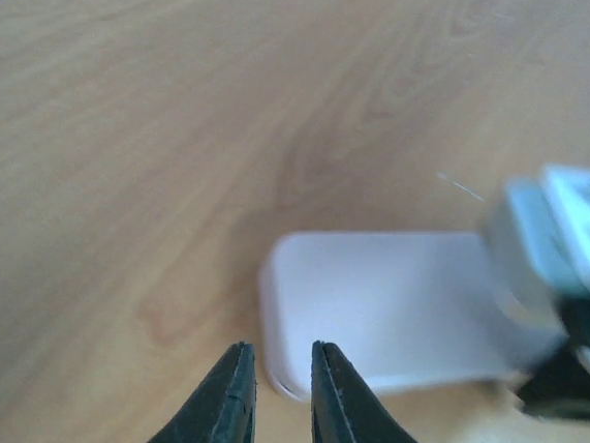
> Estimate how far from the lens the point at (95, 45) is. Tell me briefly.
Roughly 8.9 inches from the viewpoint.
> What distance separates the case at pixel (384, 308) from the camera? Answer in a sentence.
I'd estimate 7.0 inches.
> How far away from the viewer does the point at (355, 121) sit? Tell me briefly.
About 10.4 inches.
> From where this photo was taken, how far away is the point at (162, 293)? Answer in a sentence.
That's 7.1 inches.
> For this image, determine the depth of the point at (432, 357). Tell me briefly.
Roughly 6.9 inches from the viewpoint.
> Can you measure the point at (432, 357) to the case at pixel (384, 308)? Answer in a sentence.
That's roughly 1.1 inches.
> What distance separates the point at (190, 277) from the camera? Tell me briefly.
Maybe 7.4 inches.
